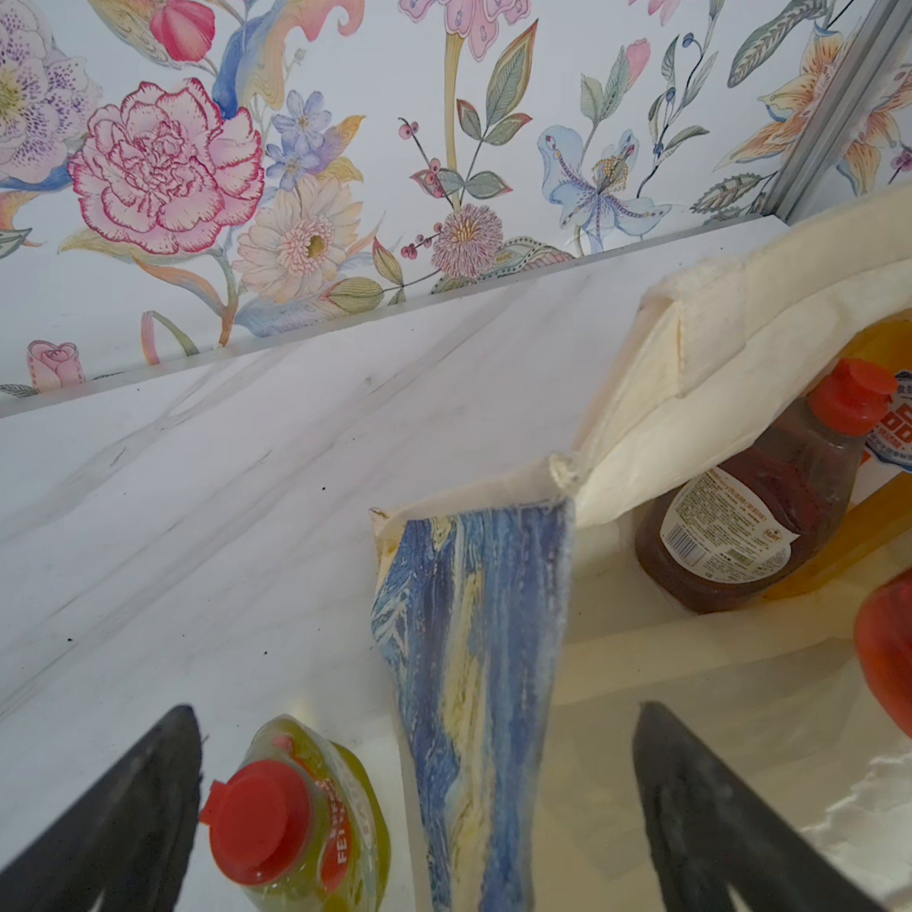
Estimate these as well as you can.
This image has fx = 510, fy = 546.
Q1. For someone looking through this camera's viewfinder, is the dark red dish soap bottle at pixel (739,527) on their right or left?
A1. right

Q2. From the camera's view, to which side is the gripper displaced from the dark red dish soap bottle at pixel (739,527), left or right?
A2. left

